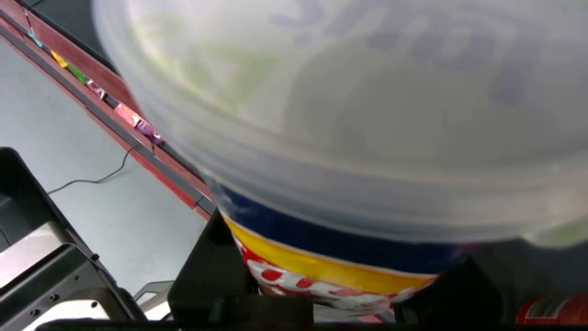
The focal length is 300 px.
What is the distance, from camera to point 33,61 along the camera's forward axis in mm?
1686

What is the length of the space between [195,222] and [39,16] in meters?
0.893

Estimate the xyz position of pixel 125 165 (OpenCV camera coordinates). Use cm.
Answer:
(-80.7, -0.8, 143.7)

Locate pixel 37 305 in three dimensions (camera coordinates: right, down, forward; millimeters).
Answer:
(-351, 189, 411)

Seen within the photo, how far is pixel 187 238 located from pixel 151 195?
0.287 metres

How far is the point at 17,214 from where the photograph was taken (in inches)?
18.32

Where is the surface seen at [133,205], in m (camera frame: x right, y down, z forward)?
(-0.723, 0.174, 1.354)

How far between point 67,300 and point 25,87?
186.2 cm

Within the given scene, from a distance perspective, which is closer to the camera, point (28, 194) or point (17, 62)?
point (28, 194)

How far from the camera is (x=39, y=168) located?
4.870 ft

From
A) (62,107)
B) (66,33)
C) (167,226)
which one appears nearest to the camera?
(66,33)

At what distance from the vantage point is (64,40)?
45.9 cm

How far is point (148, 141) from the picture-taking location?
878 millimetres

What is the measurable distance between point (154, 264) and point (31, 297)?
0.877m

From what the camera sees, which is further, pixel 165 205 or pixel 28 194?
pixel 165 205

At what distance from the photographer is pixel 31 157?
1511 mm

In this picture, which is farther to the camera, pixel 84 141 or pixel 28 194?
pixel 84 141

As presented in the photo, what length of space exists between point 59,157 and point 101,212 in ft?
1.333

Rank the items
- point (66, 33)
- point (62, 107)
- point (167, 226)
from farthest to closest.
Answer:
point (62, 107), point (167, 226), point (66, 33)

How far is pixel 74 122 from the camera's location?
155.1 cm

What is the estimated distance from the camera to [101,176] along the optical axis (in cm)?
141.5

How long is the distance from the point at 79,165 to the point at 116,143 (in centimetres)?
20.6

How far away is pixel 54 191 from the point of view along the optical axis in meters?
1.443
